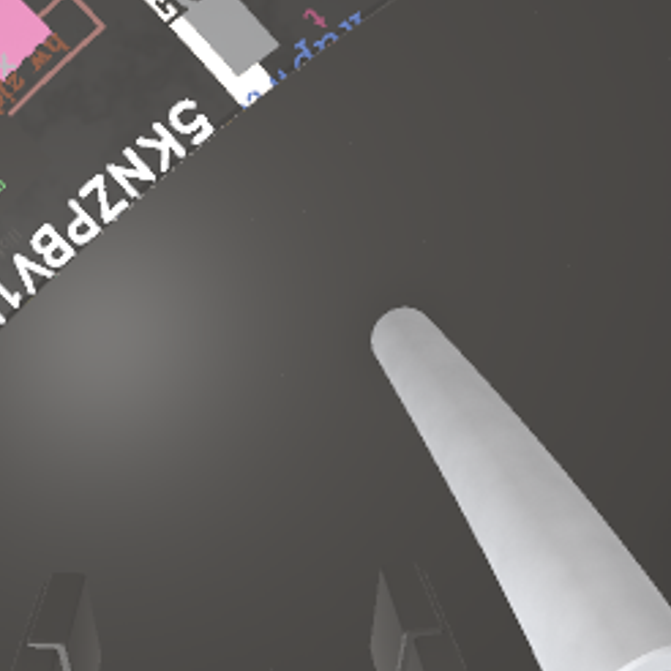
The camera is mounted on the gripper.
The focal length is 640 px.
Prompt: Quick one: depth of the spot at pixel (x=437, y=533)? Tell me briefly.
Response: Approximately 100.8 cm.

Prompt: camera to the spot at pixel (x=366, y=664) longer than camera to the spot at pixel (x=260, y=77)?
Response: yes

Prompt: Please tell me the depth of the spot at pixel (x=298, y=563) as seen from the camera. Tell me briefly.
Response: It's 98.9 cm away.

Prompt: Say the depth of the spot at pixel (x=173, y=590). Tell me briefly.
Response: 97.5 cm from the camera.

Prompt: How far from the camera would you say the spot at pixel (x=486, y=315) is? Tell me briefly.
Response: The spot at pixel (x=486, y=315) sits about 89.9 cm away.

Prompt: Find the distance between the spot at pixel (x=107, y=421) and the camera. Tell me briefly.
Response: Depth: 86.7 cm.

